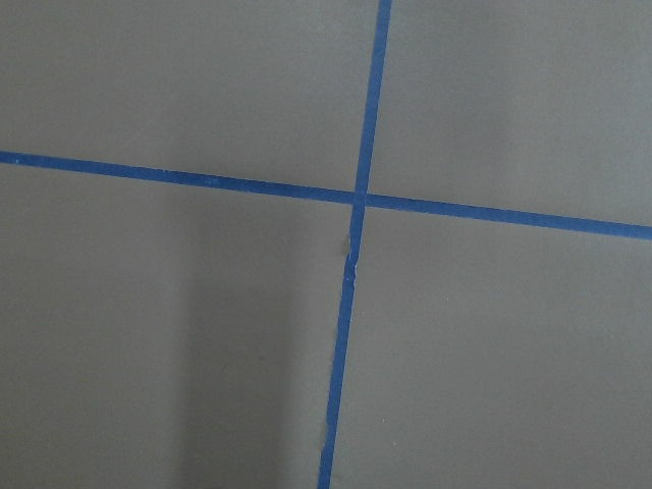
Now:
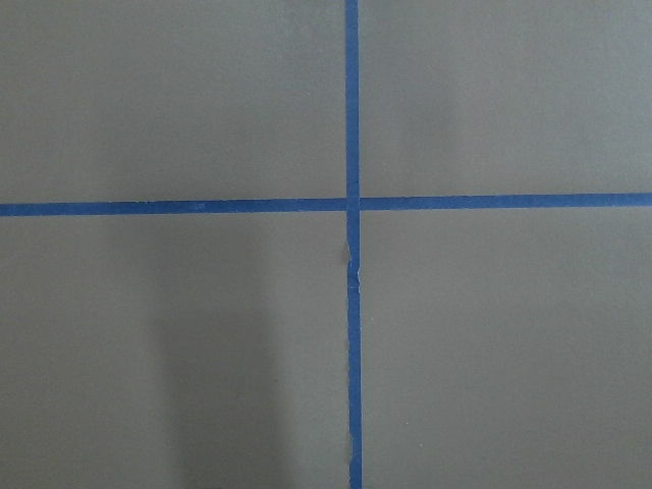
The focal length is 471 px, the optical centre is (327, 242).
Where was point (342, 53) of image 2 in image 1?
[370, 53]
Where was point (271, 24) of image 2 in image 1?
[305, 17]
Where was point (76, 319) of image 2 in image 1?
[84, 272]
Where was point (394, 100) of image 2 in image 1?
[414, 104]
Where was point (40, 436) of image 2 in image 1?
[34, 377]
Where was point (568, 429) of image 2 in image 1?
[543, 451]
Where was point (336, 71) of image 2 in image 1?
[361, 69]
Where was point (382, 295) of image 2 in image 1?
[376, 291]
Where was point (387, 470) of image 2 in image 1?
[357, 462]
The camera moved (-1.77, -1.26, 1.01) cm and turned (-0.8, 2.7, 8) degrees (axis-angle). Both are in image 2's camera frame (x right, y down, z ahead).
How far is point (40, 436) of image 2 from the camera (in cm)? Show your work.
In image 1: (34, 377)
Lens distortion: small
Without the rotation = (34, 377) rotated by (0.8, -2.7, -8) degrees = (26, 416)
Disparity in y = 416 - 436 = -20 px
Pixels from centre = 416 - 242 = 174 px
Depth = (focal length · move down - pixels from centre · move ahead) / disparity = (471 · (-1.26) - 174 · 1.01) / (-20) = (-593.46 - 175.74) / (-20) = -769.2 / (-20) = 38.5 cm
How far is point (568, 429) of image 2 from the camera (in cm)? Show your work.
In image 1: (543, 451)
Lens distortion: small
Without the rotation = (543, 451) rotated by (0.8, -2.7, -8) degrees = (541, 409)
Disparity in x = 541 - 568 = -27 px
Pixels from centre = 541 - 327 = 214 px
Depth = (focal length · move right - pixels from centre · move ahead) / disparity = (471 · (-1.77) - 214 · 1.01) / (-27) = (-833.67 - 216.14) / (-27) = -1049.81 / (-27) = 38.9 cm
